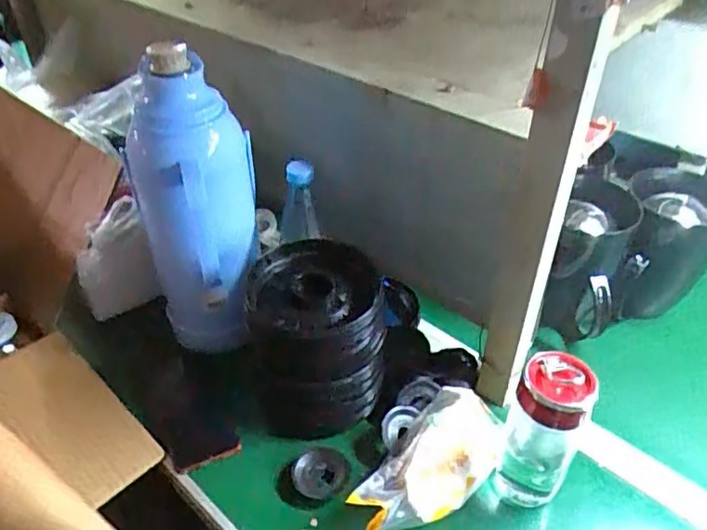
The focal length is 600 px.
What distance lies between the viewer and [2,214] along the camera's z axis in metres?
0.850

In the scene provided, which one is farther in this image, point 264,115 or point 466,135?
point 264,115

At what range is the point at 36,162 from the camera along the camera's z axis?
798 millimetres

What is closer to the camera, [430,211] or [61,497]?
[61,497]

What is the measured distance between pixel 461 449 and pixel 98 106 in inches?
25.99

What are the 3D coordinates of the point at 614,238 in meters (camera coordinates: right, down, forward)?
(0.333, -0.034, 0.762)

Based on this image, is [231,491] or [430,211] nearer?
[231,491]

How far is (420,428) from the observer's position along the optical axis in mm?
618

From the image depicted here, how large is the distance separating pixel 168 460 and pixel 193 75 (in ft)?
1.337

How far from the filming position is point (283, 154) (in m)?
0.945

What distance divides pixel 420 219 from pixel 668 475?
45.4 centimetres

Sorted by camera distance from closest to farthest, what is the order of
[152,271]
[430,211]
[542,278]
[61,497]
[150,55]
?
[61,497] < [150,55] < [542,278] < [152,271] < [430,211]

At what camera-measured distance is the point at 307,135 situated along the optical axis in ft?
2.845

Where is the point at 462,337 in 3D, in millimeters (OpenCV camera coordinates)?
(145, 97, 792)

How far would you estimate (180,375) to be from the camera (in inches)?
32.09

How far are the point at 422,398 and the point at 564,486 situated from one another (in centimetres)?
17.4

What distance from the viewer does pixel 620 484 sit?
0.647 meters

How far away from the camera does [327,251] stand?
65.6cm

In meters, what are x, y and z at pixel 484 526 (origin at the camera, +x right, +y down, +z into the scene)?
(0.132, 0.264, 0.601)

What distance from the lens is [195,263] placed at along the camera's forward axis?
0.670m

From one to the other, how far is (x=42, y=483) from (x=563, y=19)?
59.3 centimetres

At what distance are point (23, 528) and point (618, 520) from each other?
1.852 feet

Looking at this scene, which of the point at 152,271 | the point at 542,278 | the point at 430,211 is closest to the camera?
the point at 542,278
